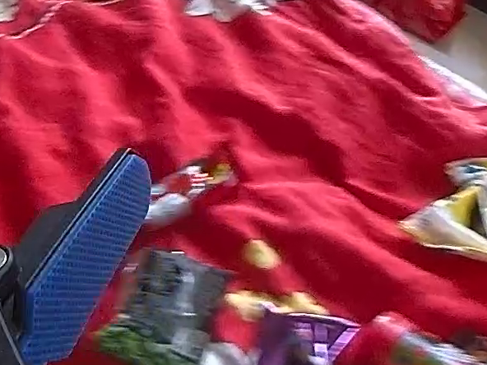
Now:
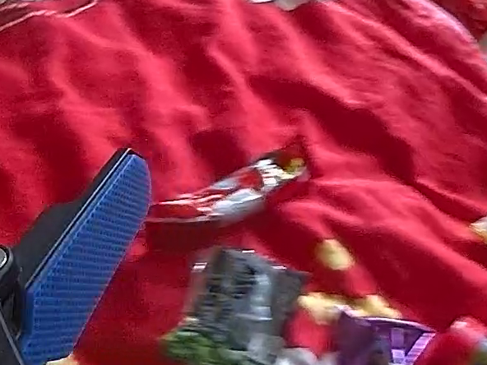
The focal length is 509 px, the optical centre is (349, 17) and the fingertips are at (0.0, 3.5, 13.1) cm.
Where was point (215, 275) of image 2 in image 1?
[145, 275]
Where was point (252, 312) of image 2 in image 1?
[178, 309]
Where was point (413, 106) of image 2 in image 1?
[343, 109]
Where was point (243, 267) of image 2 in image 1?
[170, 267]
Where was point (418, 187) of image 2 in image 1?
[348, 187]
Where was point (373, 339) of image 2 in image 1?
[290, 333]
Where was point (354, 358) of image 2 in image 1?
[274, 352]
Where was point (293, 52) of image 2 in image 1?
[227, 62]
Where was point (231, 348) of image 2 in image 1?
[157, 341]
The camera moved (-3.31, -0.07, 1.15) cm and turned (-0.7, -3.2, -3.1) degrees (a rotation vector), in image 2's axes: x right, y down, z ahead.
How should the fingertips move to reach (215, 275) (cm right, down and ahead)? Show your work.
Same point in image 1: (145, 275)
Lens distortion: too large to triangulate
Depth ≈ 20.8 cm
Right of the camera ≈ -6.2 cm
Down from the camera ≈ 12.0 cm
From the fingertips = (right, down, depth) - fingertips = (-6.2, 12.0, 20.8) - (0.0, 3.5, 13.1) = (-6.2, 8.5, 7.7) cm
Between the fingers? no
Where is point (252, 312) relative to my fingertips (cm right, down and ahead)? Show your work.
Same point in image 1: (178, 309)
Lens distortion: too large to triangulate
Depth ≈ 19.2 cm
Right of the camera ≈ -4.2 cm
Down from the camera ≈ 12.9 cm
From the fingertips = (right, down, depth) - fingertips = (-4.2, 12.9, 19.2) - (0.0, 3.5, 13.1) = (-4.2, 9.4, 6.1) cm
Between the fingers? no
